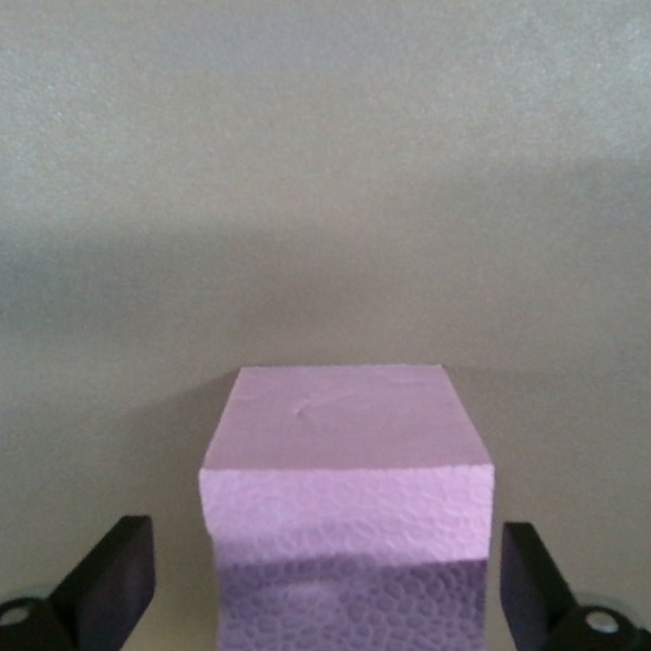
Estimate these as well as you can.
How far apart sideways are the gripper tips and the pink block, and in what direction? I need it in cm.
Right 0.7 centimeters
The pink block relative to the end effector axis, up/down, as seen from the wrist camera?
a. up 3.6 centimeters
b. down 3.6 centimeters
a. up 3.6 centimeters
